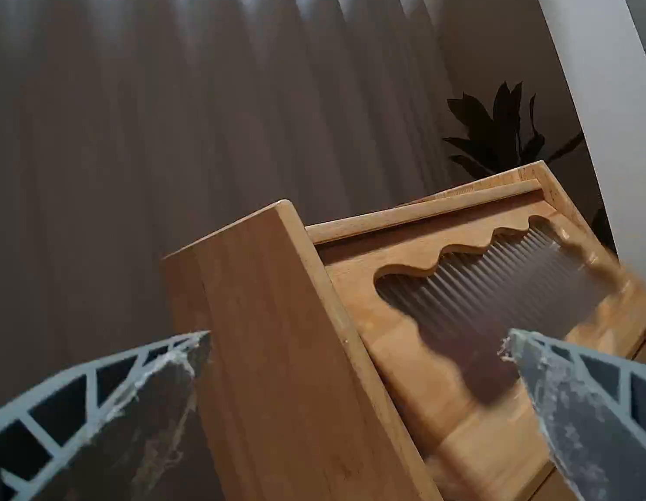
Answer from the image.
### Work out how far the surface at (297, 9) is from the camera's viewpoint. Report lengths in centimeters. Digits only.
153.9

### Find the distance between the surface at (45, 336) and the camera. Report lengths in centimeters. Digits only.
95.2

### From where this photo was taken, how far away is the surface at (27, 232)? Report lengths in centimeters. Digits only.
97.3

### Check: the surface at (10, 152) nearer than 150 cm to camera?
Yes

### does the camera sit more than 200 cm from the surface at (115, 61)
No

